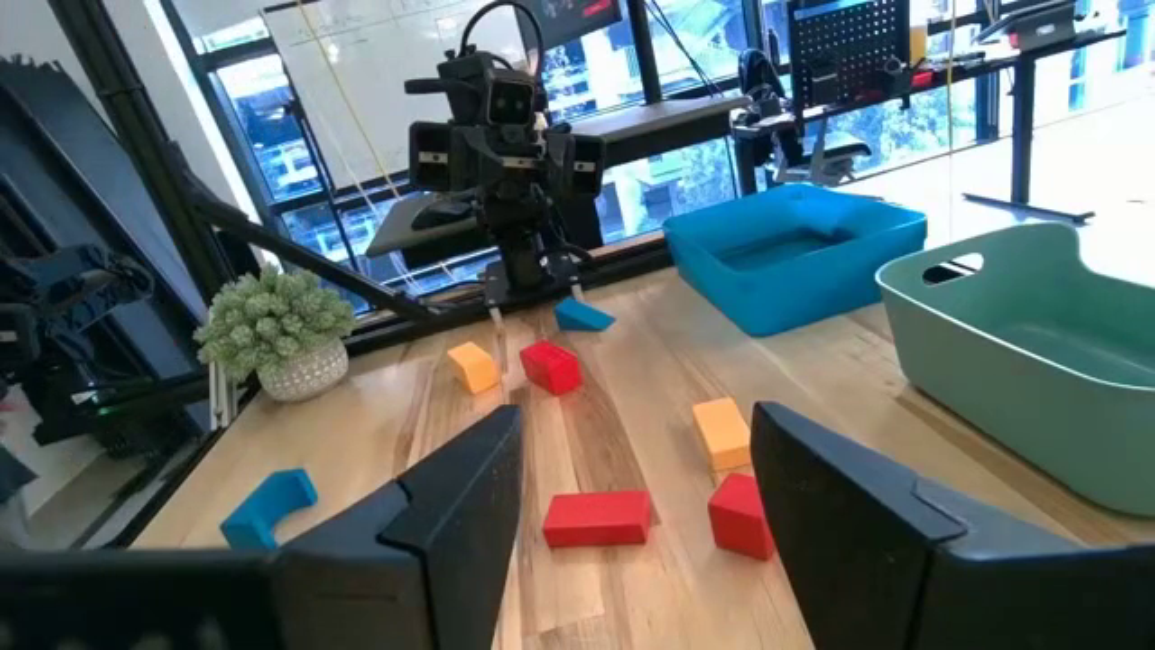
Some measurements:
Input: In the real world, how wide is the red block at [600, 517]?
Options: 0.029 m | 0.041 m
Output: 0.029 m
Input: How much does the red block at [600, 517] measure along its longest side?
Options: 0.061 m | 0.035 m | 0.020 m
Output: 0.061 m
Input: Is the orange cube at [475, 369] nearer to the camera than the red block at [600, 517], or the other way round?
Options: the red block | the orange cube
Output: the red block
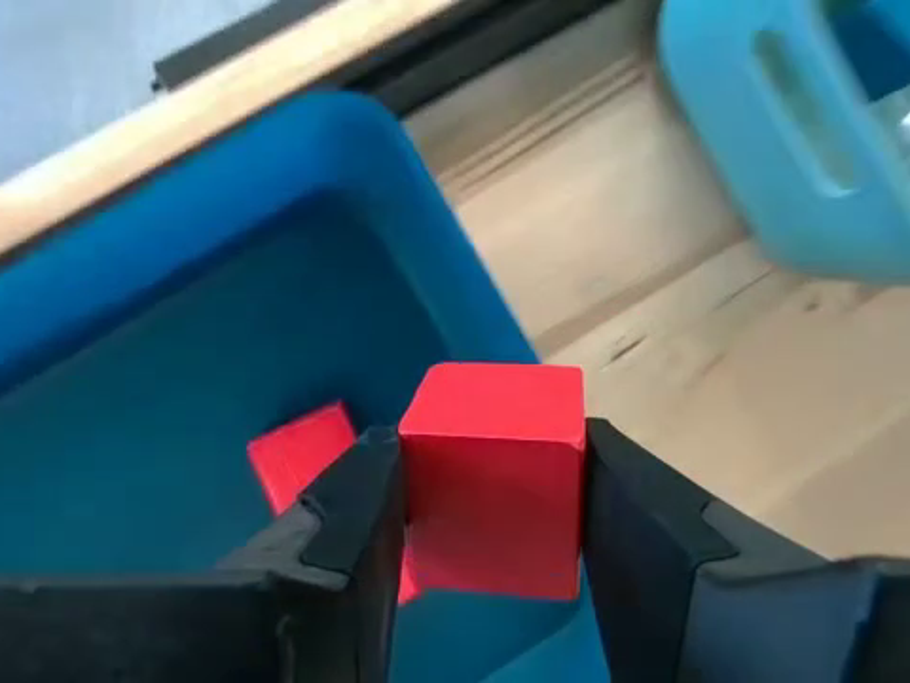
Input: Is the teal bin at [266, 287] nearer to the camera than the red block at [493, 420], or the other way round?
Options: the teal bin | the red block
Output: the red block
